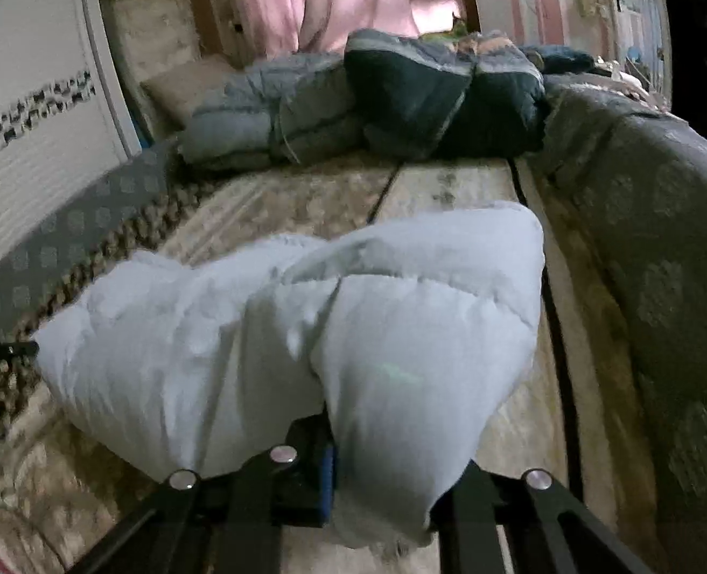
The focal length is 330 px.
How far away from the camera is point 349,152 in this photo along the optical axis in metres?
1.033

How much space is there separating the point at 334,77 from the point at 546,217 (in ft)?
2.595

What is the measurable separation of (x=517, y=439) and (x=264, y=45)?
87.79 inches

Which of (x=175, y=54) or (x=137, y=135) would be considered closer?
(x=137, y=135)

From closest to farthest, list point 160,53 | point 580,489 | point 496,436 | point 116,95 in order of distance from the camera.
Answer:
point 580,489 < point 496,436 < point 116,95 < point 160,53

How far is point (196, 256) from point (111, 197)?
73.6 cm

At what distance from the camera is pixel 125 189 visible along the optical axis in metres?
1.075

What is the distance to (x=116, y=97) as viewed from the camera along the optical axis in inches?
43.63

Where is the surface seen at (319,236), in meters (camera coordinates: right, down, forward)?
(-0.064, -0.096, 0.626)

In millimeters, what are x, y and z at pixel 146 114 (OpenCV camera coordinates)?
(-1170, -993, 1431)

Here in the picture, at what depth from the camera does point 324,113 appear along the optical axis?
950mm

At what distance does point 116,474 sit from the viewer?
286 millimetres

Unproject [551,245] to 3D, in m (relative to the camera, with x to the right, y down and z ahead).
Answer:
(0.308, -0.069, 0.451)

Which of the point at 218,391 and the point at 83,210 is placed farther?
the point at 83,210

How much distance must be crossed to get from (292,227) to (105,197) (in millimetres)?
934

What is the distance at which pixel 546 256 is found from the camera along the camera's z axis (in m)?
0.438

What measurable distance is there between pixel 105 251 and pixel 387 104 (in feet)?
3.343

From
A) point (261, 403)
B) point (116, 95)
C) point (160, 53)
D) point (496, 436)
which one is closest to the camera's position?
point (261, 403)

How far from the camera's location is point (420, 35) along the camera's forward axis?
1.502 m

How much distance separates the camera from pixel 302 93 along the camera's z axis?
0.977 meters

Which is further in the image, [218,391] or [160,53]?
[160,53]

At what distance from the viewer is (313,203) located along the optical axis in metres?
0.752
